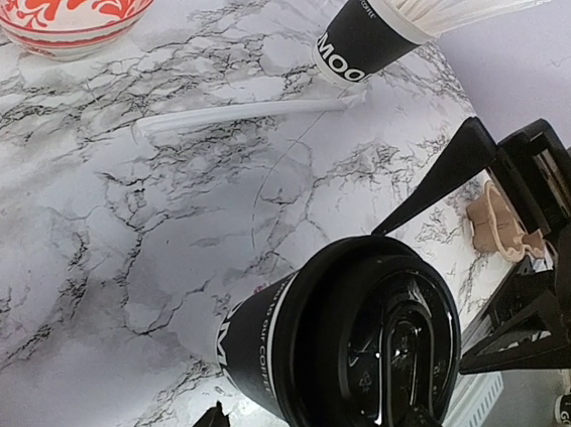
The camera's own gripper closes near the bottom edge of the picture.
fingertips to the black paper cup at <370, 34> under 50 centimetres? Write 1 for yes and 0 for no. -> 1
